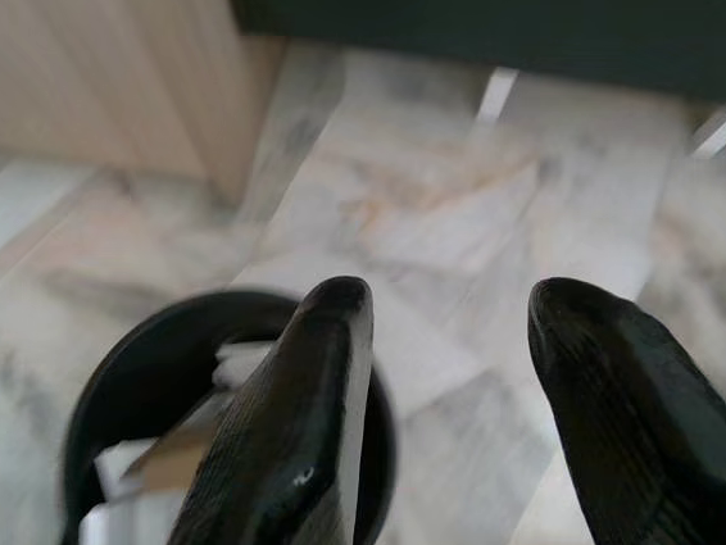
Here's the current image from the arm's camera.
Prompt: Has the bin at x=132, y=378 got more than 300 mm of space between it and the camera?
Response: yes

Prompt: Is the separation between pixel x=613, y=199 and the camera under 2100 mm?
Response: yes

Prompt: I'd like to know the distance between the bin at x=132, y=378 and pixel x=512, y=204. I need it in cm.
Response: That's roughly 62 cm.

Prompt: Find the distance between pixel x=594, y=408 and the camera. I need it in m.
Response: I'd say 0.07 m.

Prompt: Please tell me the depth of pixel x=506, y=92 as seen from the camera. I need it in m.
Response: 0.84 m from the camera.

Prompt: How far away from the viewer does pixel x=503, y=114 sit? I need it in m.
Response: 0.91 m.

